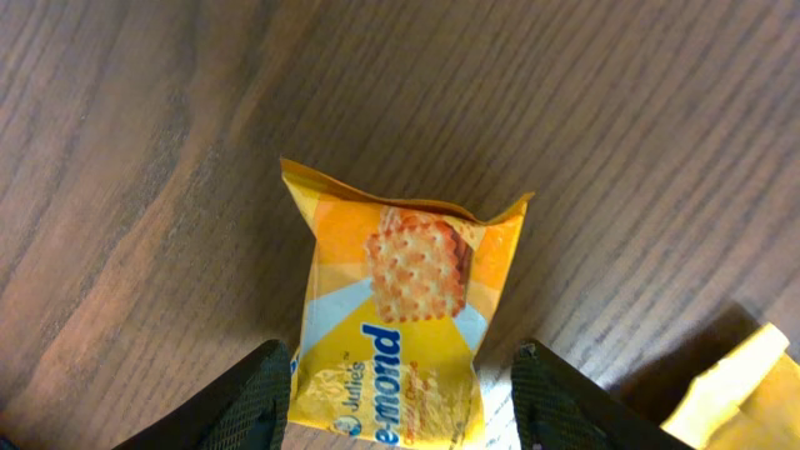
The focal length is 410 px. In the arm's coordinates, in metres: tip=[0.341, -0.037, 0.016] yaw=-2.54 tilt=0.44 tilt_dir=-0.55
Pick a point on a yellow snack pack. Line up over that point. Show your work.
Yellow snack pack: pixel (413, 261)
Where the gripper would land: (399, 364)
Error right in the picture ≈ 0.003 m
Error up in the picture ≈ 0.026 m
Picture right, in the arm's axes = (cos(yaw), sin(yaw)) = (cos(-2.54), sin(-2.54)) = (-0.824, -0.566)
Picture up, in the arm's axes = (-sin(yaw), cos(yaw)) = (0.566, -0.824)
Move = error right × picture right + error up × picture up = 0.003 × (-0.824, -0.566) + 0.026 × (0.566, -0.824) = (0.012, -0.023) m
New position = tip + move = (0.341, -0.037) + (0.012, -0.023) = (0.353, -0.060) m
Distance to move = √(0.012² + (-0.023)²) = 0.026 m
Lined up already (within 0.02 m)? 0.026 ≥ 0.02, so no
